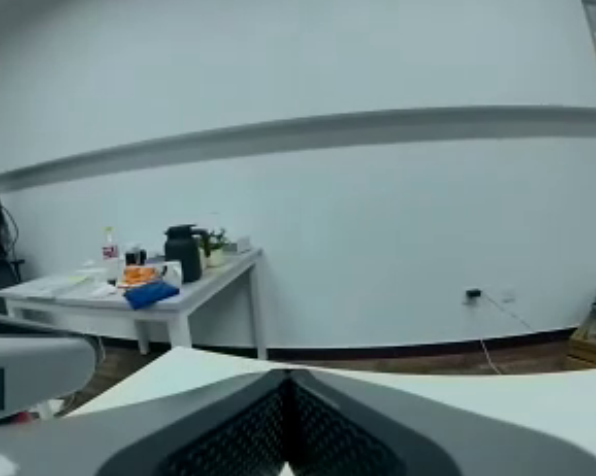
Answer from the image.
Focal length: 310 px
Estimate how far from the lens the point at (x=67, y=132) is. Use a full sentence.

Measured from the camera, the point at (x=67, y=132) is 188.8 cm away.

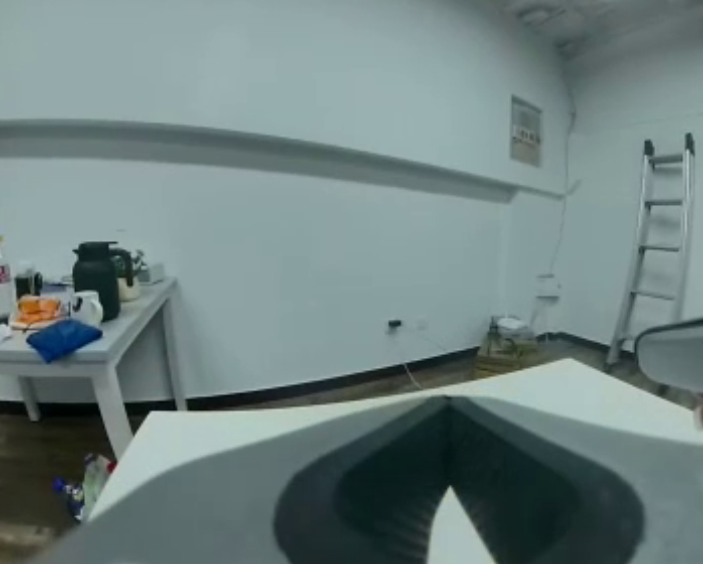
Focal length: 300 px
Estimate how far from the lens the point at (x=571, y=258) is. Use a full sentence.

Measured from the camera, the point at (x=571, y=258) is 211.0 cm away.

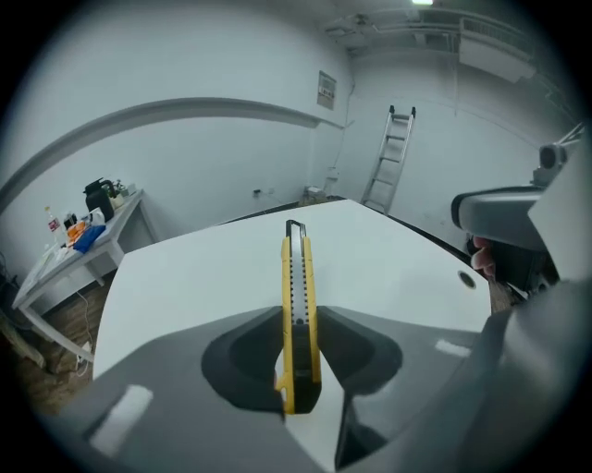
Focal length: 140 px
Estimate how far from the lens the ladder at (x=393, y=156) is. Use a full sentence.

Measured from the camera, the ladder at (x=393, y=156) is 165.6 cm away.

